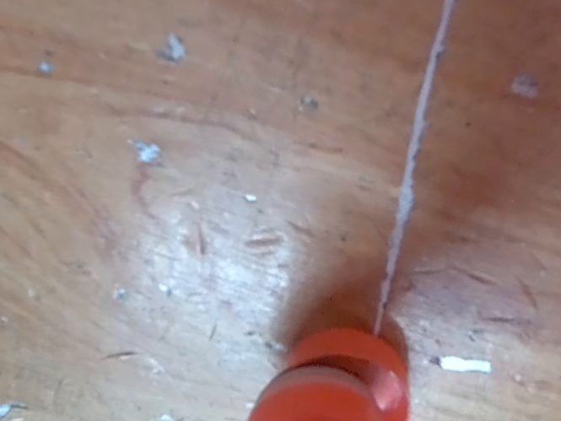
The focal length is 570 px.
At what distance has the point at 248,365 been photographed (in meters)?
0.119

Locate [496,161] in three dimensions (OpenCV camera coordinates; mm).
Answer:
(35, -7, 91)

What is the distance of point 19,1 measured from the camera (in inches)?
3.66

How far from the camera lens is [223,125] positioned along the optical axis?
9.6 centimetres

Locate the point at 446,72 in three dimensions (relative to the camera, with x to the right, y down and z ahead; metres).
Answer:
(0.026, -0.020, 0.086)

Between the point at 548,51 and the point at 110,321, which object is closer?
the point at 548,51

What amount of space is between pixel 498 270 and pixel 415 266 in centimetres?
1.5

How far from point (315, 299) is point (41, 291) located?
0.056 meters

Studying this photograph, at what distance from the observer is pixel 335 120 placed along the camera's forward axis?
0.304 ft

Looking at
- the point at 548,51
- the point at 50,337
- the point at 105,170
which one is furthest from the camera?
the point at 50,337

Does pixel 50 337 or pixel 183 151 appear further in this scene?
pixel 50 337

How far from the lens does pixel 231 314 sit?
11.4 centimetres

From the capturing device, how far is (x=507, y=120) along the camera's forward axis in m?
0.088

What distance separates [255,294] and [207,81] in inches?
1.55

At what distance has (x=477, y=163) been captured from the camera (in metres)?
0.091

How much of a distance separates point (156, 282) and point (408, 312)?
4.9 centimetres

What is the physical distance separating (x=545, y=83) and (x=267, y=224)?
5.1 centimetres

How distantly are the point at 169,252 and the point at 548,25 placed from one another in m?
0.074

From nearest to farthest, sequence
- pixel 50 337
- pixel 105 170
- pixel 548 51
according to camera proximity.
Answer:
pixel 548 51
pixel 105 170
pixel 50 337

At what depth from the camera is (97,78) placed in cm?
9.7

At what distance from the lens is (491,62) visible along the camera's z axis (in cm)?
8.4

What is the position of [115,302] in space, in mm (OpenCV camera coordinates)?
(-33, 17, 117)
